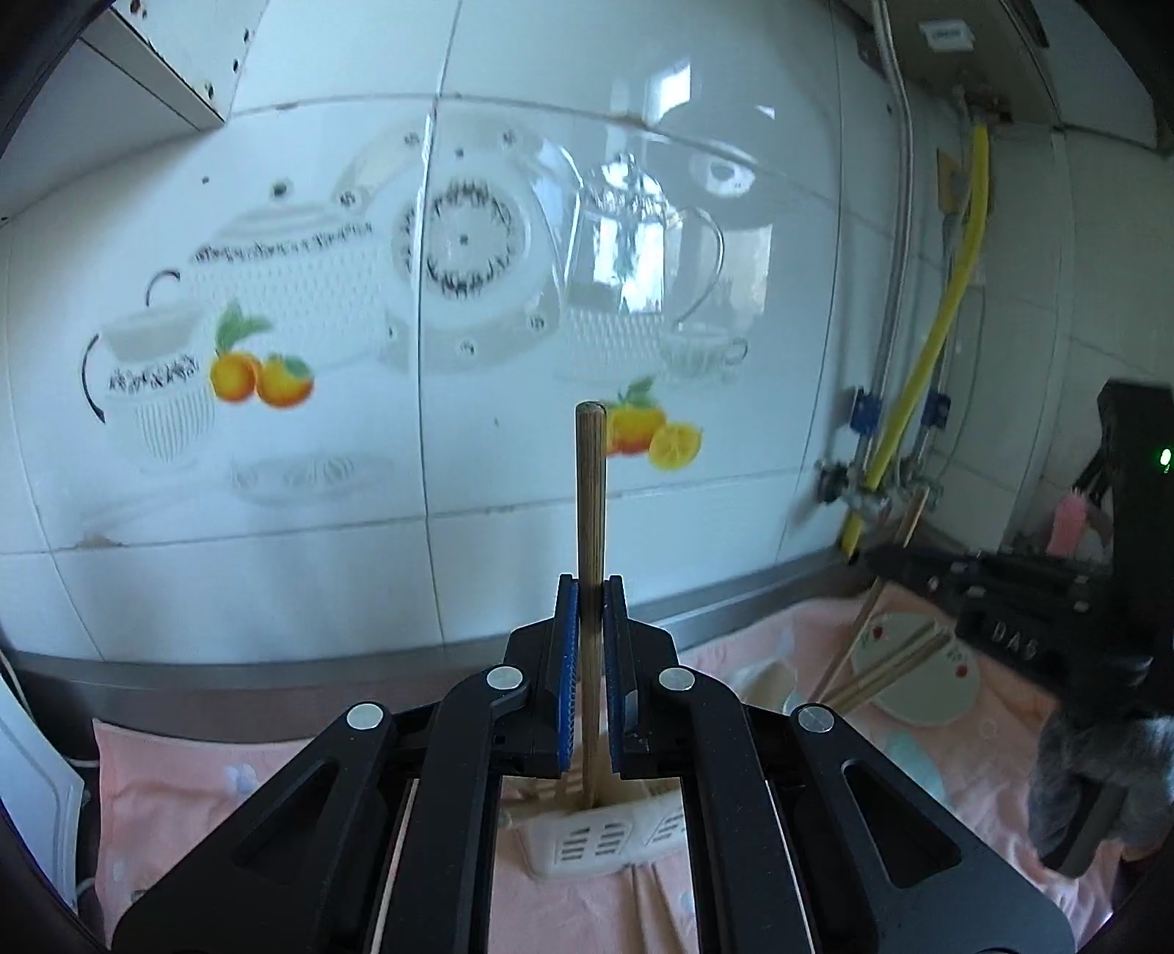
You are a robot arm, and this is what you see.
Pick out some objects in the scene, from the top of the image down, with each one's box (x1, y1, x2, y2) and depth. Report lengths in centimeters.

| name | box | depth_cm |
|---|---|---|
| metal pipe | [909, 340, 951, 478] | 43.2 |
| white plate | [852, 613, 980, 727] | 36.7 |
| white plastic basket | [501, 660, 795, 880] | 19.7 |

